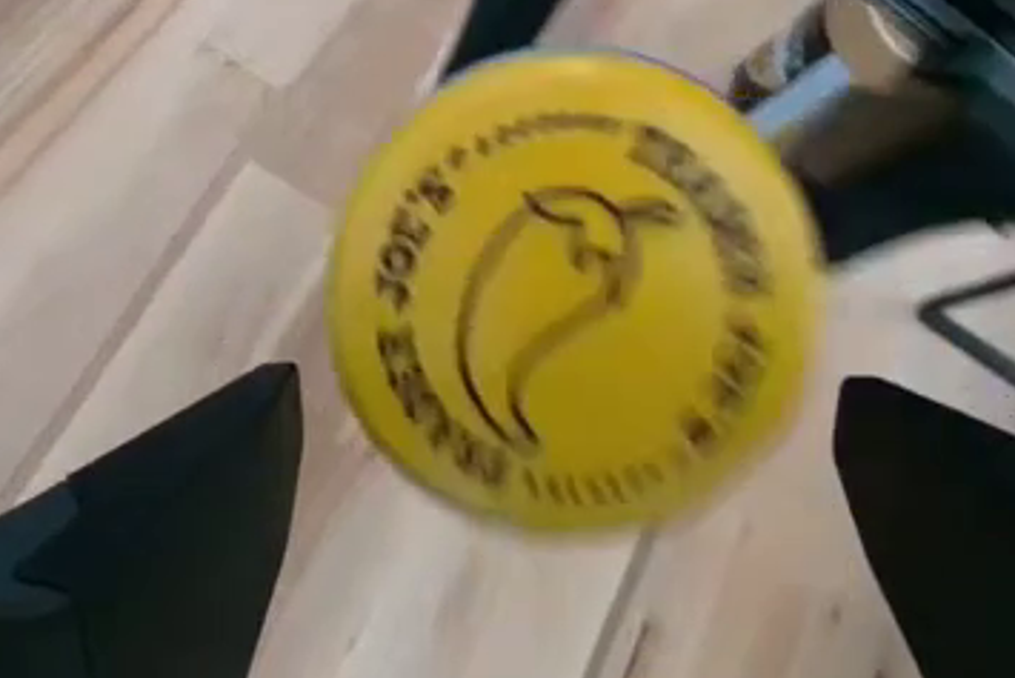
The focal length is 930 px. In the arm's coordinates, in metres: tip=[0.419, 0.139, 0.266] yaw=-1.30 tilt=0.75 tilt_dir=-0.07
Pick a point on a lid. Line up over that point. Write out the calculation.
Lid: at (576, 261)
Where the gripper would land: (576, 412)
Offset right in the picture ≈ -0.010 m
Offset up in the picture ≈ 0.009 m
Picture right, in the arm's axes = (cos(yaw), sin(yaw)) = (cos(-1.30), sin(-1.30)) = (0.267, -0.964)
Picture up, in the arm's axes = (-sin(yaw), cos(yaw)) = (0.964, 0.267)
Move = offset right * picture right + offset up * picture up = -0.010 * (0.267, -0.964) + 0.009 * (0.964, 0.267) = (0.006, 0.012) m
Target = tip + move = (0.419, 0.139) + (0.006, 0.012) = (0.425, 0.151) m
Distance to move = sqrt(0.006^2 + 0.012^2) = 0.013 m
Lined up before moving (within 0.02 m)? 0.013 < 0.02, so yes
